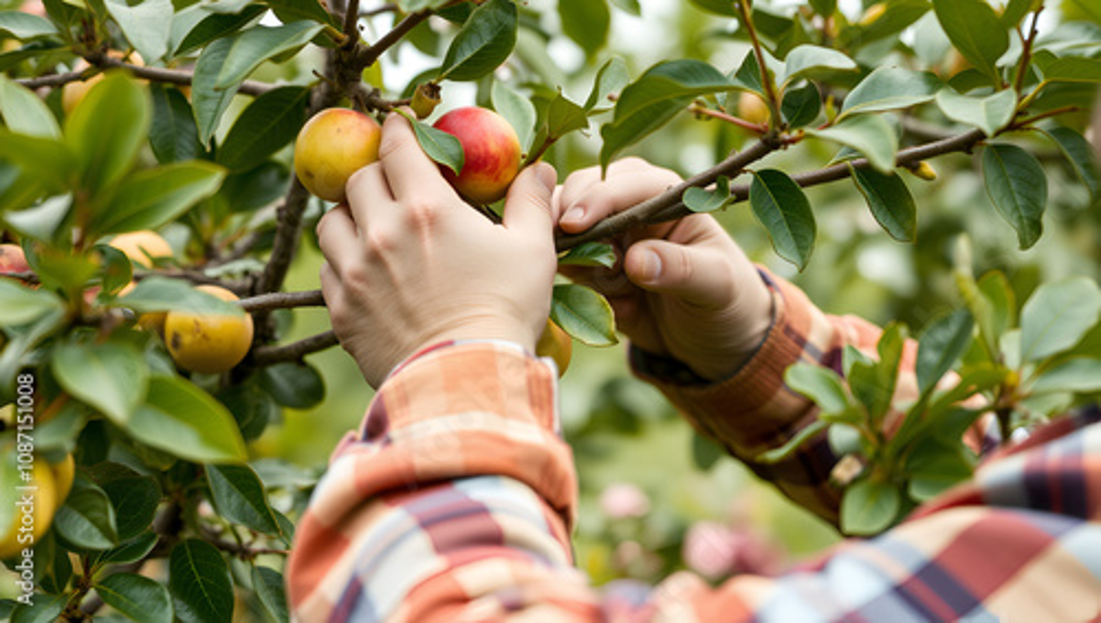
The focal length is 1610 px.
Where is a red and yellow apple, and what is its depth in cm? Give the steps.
Position in the image: (483, 152)
Edges: (470, 106), (492, 201)
Apparent size = sqrt((492 - 470)^2 + (201 - 106)^2) = 98 px
True size ≈ 4.1 cm
Distance = focal length * true size / apparent size = 1610 * 4.1 / 98 = 67.4 cm
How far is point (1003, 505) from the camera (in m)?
0.545
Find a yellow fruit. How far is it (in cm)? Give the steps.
Position in the image: (335, 150)
Edges: (304, 186), (364, 115)
Apparent size = sqrt((364 - 304)^2 + (186 - 115)^2) = 93 px
True size ≈ 3.8 cm
Distance = focal length * true size / apparent size = 1610 * 3.8 / 93 = 65.8 cm
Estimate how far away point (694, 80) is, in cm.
62.1
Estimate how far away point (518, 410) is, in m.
0.602
